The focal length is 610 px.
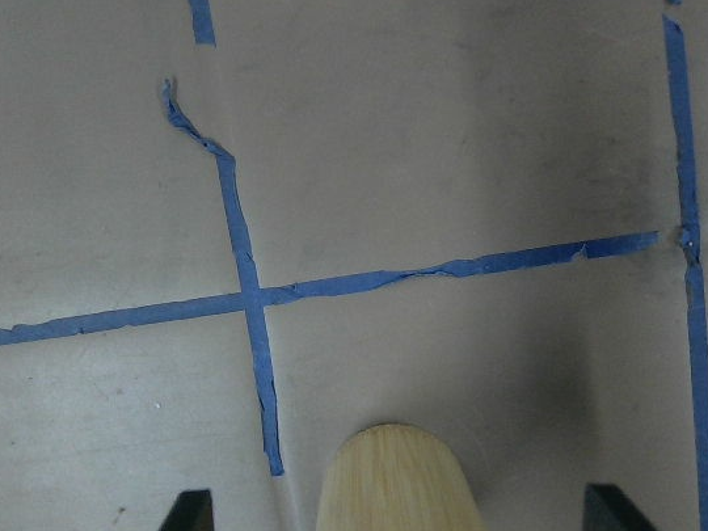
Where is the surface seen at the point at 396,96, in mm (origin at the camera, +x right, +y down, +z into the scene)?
(22, -86, 312)

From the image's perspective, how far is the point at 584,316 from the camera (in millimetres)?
325

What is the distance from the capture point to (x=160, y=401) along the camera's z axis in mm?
332

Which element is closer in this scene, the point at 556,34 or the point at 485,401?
the point at 556,34

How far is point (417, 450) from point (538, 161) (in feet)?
0.526

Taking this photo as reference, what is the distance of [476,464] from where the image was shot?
335 mm

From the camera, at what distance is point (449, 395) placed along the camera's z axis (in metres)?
0.330

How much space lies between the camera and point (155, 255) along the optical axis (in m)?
0.322

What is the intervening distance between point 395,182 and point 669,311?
163 mm

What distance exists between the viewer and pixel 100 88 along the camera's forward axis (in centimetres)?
31.2

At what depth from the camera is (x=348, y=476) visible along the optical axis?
289mm

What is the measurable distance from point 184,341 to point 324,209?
10.5 cm

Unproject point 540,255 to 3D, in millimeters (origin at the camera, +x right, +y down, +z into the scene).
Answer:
(99, -6, 321)

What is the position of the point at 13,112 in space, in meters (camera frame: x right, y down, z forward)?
(-0.176, -0.079, 0.314)

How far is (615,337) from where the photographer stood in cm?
32.6

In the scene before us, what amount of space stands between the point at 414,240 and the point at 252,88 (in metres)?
0.115

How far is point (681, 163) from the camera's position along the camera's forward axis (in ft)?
1.033

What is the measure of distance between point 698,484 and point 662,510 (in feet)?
0.080

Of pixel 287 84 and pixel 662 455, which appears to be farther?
pixel 662 455

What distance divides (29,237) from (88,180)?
45mm
